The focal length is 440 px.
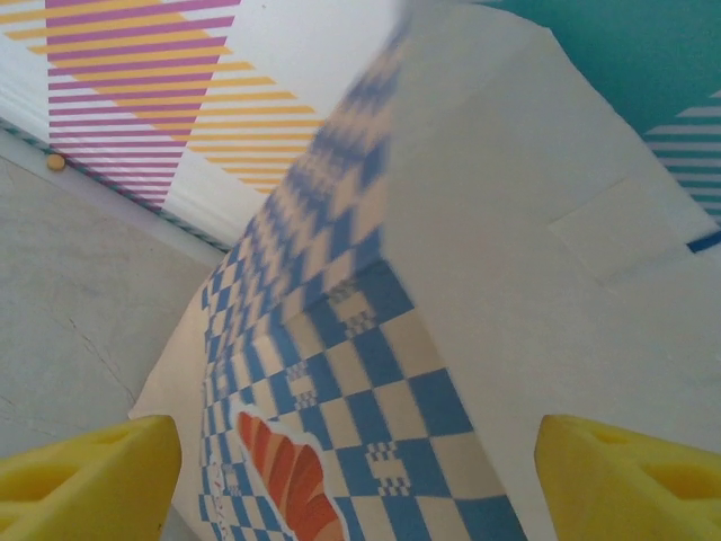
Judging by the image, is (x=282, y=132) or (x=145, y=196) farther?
(x=145, y=196)

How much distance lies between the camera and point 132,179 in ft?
1.08

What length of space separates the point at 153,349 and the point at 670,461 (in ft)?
1.00

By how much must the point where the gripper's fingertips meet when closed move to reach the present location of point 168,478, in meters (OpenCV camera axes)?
(-0.038, 0.006, -0.004)

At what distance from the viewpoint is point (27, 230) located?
0.957 feet

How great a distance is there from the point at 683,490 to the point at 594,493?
1.3 centimetres

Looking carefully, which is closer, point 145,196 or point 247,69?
point 247,69

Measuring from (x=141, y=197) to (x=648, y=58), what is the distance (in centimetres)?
33.1

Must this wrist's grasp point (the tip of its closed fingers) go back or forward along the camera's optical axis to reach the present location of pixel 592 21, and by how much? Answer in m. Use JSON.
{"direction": "forward", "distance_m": 0.073}

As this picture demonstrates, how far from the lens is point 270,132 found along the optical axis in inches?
10.05

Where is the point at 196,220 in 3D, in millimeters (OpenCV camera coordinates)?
(-125, -41, 349)

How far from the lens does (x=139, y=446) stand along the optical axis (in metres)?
0.08

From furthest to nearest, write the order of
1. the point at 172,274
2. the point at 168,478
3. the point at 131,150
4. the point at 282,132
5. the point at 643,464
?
1. the point at 172,274
2. the point at 131,150
3. the point at 282,132
4. the point at 168,478
5. the point at 643,464

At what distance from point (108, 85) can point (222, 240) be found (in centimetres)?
13.9

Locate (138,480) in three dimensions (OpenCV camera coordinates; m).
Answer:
(-0.038, 0.037, 0.077)

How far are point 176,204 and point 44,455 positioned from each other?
0.963 feet

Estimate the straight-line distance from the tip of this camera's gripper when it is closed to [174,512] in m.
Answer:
0.25

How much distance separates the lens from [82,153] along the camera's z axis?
1.049ft

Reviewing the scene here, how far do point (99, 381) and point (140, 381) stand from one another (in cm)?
2.4

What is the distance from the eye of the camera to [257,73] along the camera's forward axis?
0.23m

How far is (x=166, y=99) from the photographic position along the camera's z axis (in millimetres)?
256

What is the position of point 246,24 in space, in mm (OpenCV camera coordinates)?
(-50, -116, 205)

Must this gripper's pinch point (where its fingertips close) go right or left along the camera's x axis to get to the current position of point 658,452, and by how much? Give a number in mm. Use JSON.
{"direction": "right", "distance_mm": 50}

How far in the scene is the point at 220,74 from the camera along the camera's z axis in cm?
23.2

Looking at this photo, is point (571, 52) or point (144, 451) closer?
point (144, 451)

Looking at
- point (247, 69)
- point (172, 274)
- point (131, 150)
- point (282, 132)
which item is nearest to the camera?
point (247, 69)

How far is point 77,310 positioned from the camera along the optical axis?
0.29 meters
